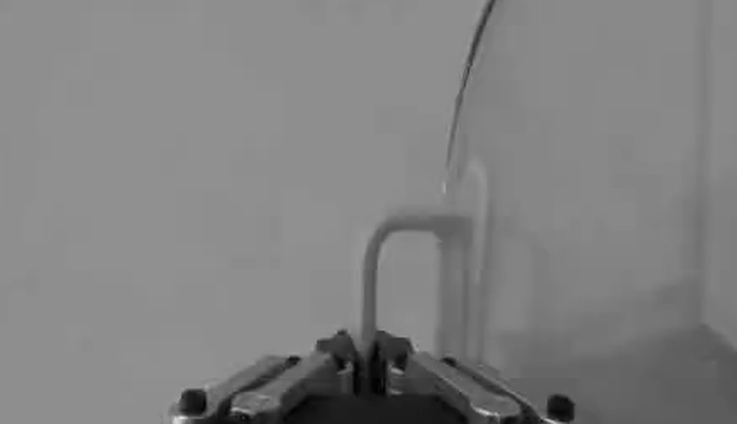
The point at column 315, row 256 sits 619 millimetres from the camera.
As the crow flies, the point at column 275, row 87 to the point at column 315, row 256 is 188 millimetres.
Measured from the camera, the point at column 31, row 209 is 628 millimetres away.
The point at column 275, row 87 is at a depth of 581 millimetres.
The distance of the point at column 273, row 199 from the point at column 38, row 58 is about 301 millimetres.
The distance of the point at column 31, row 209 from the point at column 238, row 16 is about 331 millimetres.
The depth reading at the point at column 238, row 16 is 567 millimetres.
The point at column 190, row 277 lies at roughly 636 millimetres from the camera.
